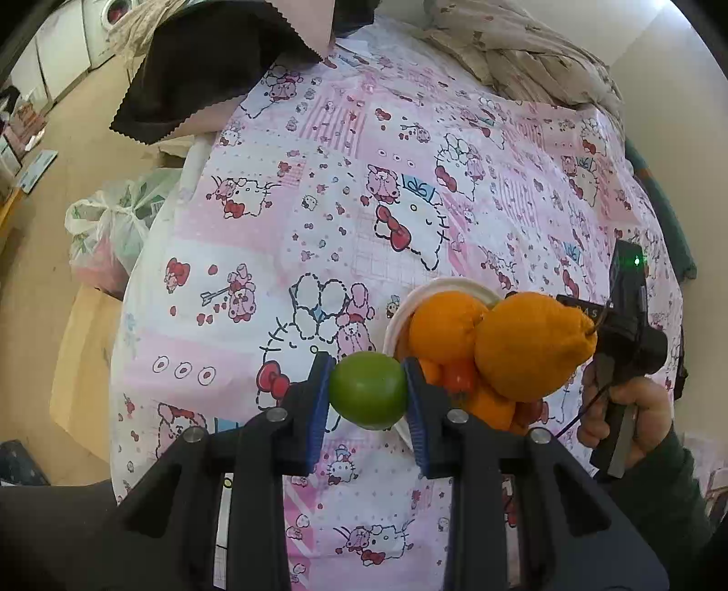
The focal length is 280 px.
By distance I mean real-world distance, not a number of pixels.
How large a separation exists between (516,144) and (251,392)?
26.44 inches

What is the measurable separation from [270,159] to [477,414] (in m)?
0.329

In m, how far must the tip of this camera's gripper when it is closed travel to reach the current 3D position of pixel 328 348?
0.111

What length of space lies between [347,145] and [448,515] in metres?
0.457

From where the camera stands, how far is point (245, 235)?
0.817ft

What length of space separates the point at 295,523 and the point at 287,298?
0.204m

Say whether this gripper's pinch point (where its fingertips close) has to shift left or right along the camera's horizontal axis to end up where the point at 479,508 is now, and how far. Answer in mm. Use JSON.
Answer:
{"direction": "right", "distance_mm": 25}

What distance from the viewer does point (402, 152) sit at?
370 millimetres

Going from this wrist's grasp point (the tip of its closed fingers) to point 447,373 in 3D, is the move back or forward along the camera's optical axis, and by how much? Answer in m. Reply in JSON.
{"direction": "forward", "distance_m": 0.074}

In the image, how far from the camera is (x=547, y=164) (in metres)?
0.539

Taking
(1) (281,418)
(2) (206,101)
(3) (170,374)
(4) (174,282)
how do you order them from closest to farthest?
(1) (281,418), (3) (170,374), (4) (174,282), (2) (206,101)

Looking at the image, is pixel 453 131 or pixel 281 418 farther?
pixel 453 131

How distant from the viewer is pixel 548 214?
43.8 centimetres

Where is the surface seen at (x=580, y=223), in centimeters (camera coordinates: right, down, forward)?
(48.7, -15.3, 48.7)

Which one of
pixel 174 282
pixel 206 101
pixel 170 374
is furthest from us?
pixel 206 101

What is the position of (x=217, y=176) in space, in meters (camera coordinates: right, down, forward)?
(-0.163, -0.126, 0.258)

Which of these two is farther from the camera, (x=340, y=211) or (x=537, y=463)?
(x=340, y=211)

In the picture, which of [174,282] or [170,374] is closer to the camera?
[170,374]

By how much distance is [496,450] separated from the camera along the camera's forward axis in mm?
60

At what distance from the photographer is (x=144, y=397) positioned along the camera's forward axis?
6.17 inches

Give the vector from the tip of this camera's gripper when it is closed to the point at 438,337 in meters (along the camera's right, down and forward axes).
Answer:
(0.061, 0.004, 0.094)

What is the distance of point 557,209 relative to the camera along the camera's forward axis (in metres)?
0.458

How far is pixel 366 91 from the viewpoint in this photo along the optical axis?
0.380 meters

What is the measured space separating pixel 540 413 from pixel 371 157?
0.360m

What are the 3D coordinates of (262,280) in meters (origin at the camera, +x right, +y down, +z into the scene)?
(-0.094, -0.009, 0.242)

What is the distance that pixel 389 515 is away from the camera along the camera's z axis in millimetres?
195

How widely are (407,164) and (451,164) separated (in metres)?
0.090
